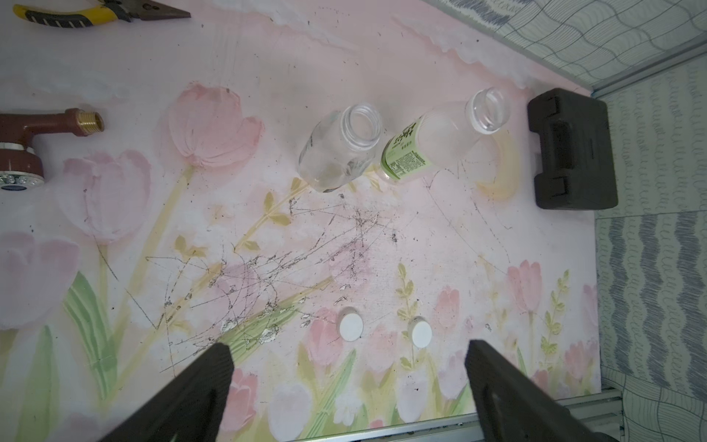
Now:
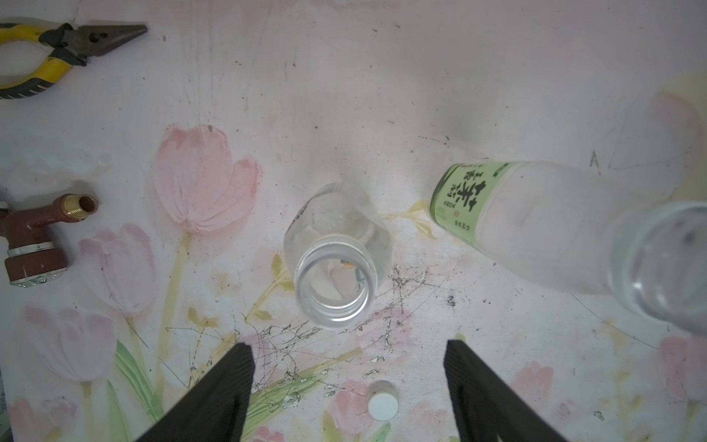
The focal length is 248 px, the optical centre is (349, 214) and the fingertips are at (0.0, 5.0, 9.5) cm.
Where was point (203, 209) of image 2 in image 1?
[210, 148]
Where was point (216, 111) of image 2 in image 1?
[234, 80]
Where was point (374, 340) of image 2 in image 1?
[342, 269]
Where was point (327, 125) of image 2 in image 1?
[314, 107]
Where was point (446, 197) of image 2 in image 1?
[392, 148]
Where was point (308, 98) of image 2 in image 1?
[302, 88]
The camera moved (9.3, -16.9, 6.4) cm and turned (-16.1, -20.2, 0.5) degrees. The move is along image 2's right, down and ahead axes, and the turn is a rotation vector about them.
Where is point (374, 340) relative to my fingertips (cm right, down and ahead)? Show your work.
Match in image 1: (342, 269)
Lens distortion: small
With the camera's turn undone = (342, 269) rotated by (16.1, 20.2, -0.5) degrees = (432, 198)
Shift in y = 198 - 340 = -142 px
Pixels from centre = 198 - 214 = -16 px
Depth = (focal length × move down - pixels from centre × move ahead) / shift = (248 × (-16.9) - (-16) × 6.4) / (-142) = (-4191.2 - (-102.4)) / (-142) = -4088.8 / (-142) = 28.8 cm
Right of the camera ≈ 2.9 cm
Down from the camera ≈ 13.7 cm
From the fingertips = (right, down, depth) - fingertips = (2.9, 13.7, 28.8) - (0.0, 5.0, 9.5) = (2.9, 8.7, 19.3) cm
Between the fingers? no
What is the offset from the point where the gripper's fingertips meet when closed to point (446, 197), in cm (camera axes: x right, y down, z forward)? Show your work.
Match in image 1: (392, 148)
Lens distortion: small
With the camera's turn undone = (392, 148) rotated by (16.1, 20.2, -0.5) degrees = (506, 46)
Shift in y = 46 - 197 = -151 px
Pixels from centre = 46 - 214 = -168 px
Depth = (focal length × move down - pixels from centre × move ahead) / shift = (248 × (-16.9) - (-168) × 6.4) / (-151) = (-4191.2 - (-1075.2)) / (-151) = -3116 / (-151) = 20.6 cm
Right of the camera = (x - centre x) × depth / focal length = (446 - 349) × 20.6 / 248 = 8.1 cm
Down from the camera = (y - centre y) × depth / focal length = (197 - 214) × 20.6 / 248 = -1.4 cm
From the fingertips = (right, down, depth) - fingertips = (8.1, -1.4, 20.6) - (0.0, 5.0, 9.5) = (8.1, -6.4, 11.1) cm
Between the fingers? no
